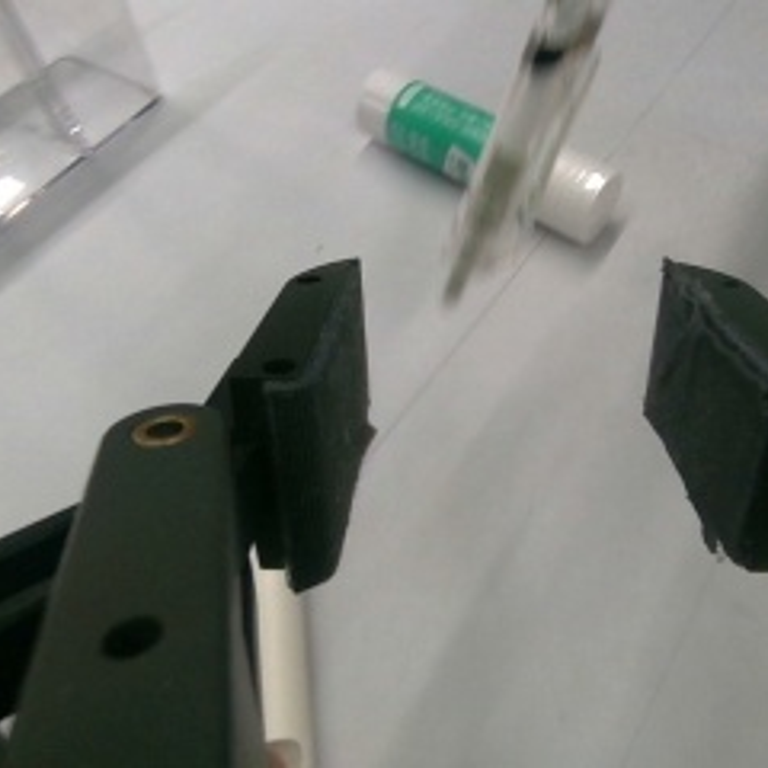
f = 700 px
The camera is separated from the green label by twenty-three centimetres.
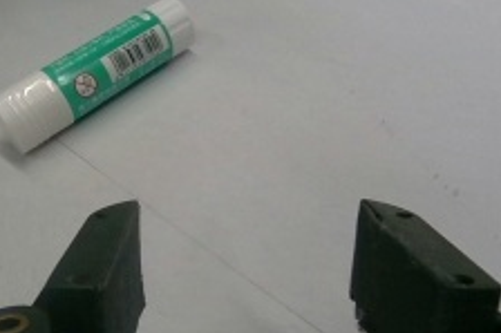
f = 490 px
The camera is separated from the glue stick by twenty centimetres.
